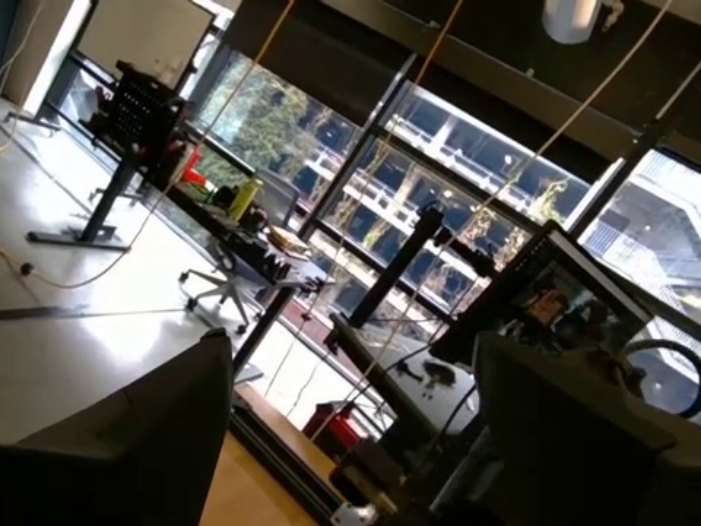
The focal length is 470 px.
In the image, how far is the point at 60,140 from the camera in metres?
4.423

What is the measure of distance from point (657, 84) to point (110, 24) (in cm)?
413.7

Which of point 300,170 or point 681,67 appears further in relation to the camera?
point 300,170

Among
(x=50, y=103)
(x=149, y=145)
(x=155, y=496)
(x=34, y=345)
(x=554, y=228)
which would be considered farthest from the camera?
(x=50, y=103)

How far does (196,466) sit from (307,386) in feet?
10.266

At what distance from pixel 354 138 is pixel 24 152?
2.748 m

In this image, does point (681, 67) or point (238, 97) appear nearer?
point (681, 67)

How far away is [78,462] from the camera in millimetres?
45

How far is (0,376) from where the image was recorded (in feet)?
5.610

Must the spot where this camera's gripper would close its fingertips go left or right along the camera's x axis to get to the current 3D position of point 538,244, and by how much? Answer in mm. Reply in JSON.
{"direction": "right", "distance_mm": 373}

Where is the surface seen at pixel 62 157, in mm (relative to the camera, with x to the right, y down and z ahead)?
(-2621, -964, 4068)

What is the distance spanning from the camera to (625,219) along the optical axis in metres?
3.103

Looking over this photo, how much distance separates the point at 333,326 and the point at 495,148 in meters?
2.455

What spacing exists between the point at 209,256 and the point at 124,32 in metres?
2.050

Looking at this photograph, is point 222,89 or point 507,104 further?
point 222,89

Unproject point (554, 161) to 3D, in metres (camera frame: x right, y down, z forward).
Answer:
(1.315, -0.660, 3.193)

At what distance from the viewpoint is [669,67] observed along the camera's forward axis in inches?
115.58

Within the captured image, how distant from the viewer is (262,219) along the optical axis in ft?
8.851

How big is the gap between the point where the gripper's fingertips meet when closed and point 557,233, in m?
0.972

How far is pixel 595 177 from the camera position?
10.276ft

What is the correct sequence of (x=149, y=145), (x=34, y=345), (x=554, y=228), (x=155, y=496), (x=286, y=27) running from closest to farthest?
(x=155, y=496) → (x=554, y=228) → (x=34, y=345) → (x=149, y=145) → (x=286, y=27)

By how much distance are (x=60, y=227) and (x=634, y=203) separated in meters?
3.712

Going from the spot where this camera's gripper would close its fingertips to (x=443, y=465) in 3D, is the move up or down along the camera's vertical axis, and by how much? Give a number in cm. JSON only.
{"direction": "down", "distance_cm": 26.0}

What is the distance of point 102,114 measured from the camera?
2.309 meters

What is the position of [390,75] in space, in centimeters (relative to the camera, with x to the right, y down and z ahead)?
(28.5, -137.1, 349.7)

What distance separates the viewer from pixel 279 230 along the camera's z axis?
2.690m

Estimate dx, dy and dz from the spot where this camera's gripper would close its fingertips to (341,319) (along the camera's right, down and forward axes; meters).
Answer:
(-0.030, 0.135, 1.196)
